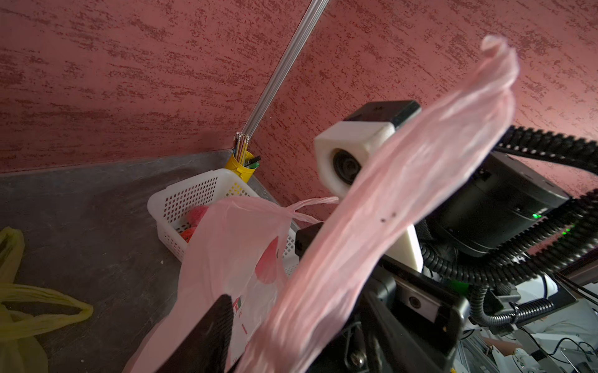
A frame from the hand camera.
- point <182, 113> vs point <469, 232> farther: point <182, 113>
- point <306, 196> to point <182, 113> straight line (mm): 510
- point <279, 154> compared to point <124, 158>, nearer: point <124, 158>
